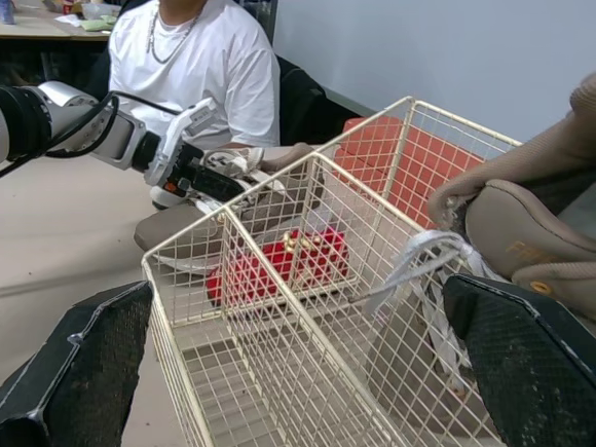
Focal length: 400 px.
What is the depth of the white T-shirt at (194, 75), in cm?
91.4
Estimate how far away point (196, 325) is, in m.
0.378
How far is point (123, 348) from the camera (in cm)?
8.2
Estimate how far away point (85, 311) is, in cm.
7.3
